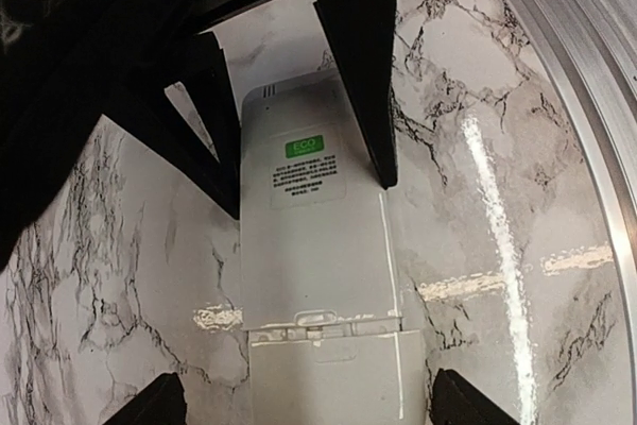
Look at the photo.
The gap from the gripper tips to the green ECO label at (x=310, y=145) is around 8.6 cm.
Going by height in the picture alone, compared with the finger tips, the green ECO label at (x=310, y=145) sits higher.
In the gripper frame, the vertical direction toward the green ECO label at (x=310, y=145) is up.
